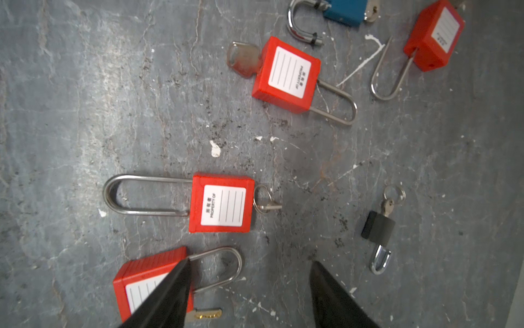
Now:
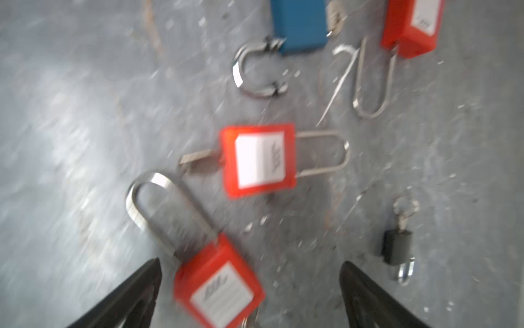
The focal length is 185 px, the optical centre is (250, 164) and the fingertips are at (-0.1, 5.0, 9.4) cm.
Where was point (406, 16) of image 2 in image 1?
[428, 28]
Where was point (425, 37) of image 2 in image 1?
[440, 50]
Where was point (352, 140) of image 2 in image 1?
[362, 113]
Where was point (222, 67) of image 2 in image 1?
[279, 6]
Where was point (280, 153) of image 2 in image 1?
[305, 77]
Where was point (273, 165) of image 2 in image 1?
[296, 82]
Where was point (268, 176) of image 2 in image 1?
[291, 88]
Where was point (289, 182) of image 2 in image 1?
[305, 103]
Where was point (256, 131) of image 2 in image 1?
[292, 50]
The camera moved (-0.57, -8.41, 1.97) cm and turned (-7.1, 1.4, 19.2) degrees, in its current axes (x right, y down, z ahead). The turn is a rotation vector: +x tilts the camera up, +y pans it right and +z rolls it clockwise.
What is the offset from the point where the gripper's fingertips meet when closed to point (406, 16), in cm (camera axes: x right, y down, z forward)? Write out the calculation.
Match in image 1: (428, 28)
Lens distortion: small
Corrected for the turn = (428, 28) rotated by (7.1, -1.4, -19.2) degrees = (378, -66)
Shift in y = -66 − 16 = -82 px
Pixels from centre = -66 − 164 = -230 px
Depth = (focal length × move down − pixels from centre × move ahead) ÷ shift = (185 × (-8.41) − (-230) × 1.97) ÷ (-82) = (-1555.85 − (-453.1)) ÷ (-82) = -1102.75 ÷ (-82) = 13.4 cm
Right of the camera ≈ 11.3 cm
Down from the camera ≈ -10.0 cm
Offset = (right, down, depth) − fingertips = (11.3, -10.0, 13.4) − (-0.1, 5.0, 9.4) = (11.4, -15.0, 4.0) cm
Between the fingers? no
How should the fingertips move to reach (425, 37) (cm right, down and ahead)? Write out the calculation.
Match in image 1: (440, 50)
Lens distortion: small
Corrected for the turn = (440, 50) rotated by (7.1, -1.4, -19.2) degrees = (396, -44)
Shift in y = -44 − 37 = -81 px
Pixels from centre = -44 − 164 = -208 px
Depth = (focal length × move down − pixels from centre × move ahead) ÷ shift = (185 × (-8.41) − (-208) × 1.97) ÷ (-81) = (-1555.85 − (-409.76)) ÷ (-81) = -1146.09 ÷ (-81) = 14.1 cm
Right of the camera ≈ 13.4 cm
Down from the camera ≈ -9.1 cm
Offset = (right, down, depth) − fingertips = (13.4, -9.1, 14.1) − (-0.1, 5.0, 9.4) = (13.5, -14.1, 4.7) cm
Between the fingers? no
